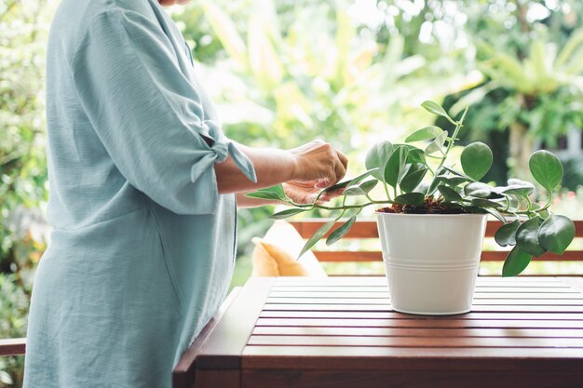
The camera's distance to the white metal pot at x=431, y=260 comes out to 1.60 m.
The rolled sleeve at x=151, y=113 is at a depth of 1.43 m.
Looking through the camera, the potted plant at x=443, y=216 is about 1.58 m away.
